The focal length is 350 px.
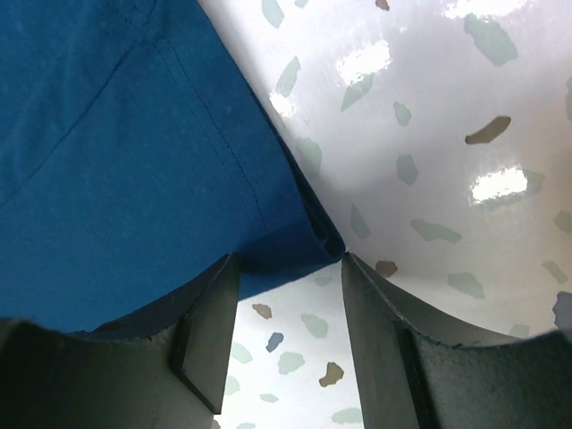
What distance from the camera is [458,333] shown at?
0.067 metres

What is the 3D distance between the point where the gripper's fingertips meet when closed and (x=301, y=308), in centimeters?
3.3

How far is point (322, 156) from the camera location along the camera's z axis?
0.451 ft

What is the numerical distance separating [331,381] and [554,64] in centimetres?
16.3

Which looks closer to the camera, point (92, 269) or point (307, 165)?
point (307, 165)

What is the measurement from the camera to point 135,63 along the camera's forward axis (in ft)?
0.478

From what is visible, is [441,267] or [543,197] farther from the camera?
[441,267]

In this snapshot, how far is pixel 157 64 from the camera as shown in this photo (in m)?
0.142

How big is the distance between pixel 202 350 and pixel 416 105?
10.2 cm

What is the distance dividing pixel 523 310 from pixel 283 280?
0.324ft

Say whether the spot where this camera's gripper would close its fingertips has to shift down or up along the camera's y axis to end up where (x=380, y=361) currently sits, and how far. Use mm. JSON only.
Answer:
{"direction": "down", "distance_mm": 17}

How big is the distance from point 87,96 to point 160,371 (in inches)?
5.66

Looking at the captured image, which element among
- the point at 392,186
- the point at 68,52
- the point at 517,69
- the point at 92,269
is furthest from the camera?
the point at 92,269

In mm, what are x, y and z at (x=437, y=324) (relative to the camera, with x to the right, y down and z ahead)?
(31, 23, 75)

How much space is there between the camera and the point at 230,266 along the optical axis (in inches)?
5.04

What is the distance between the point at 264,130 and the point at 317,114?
22 millimetres

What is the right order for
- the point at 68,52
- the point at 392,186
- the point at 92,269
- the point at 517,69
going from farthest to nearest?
the point at 92,269 > the point at 68,52 > the point at 392,186 > the point at 517,69

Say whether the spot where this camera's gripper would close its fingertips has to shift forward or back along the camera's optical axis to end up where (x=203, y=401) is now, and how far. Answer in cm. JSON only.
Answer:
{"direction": "back", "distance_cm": 5.8}

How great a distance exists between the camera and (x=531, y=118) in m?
0.110

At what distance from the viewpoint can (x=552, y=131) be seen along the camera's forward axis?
110 millimetres

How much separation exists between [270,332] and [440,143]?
12.3cm

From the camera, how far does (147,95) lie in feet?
0.488

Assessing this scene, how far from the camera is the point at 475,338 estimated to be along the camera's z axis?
0.210ft

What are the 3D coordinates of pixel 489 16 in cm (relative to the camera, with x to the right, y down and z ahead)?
(5.9, -6.1, 10.4)

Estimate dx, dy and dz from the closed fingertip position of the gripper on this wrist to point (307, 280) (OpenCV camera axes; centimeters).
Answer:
(0.8, 1.0, 1.3)

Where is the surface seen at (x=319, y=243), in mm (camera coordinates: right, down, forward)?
(11, 10, 146)

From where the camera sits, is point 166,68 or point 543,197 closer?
point 543,197
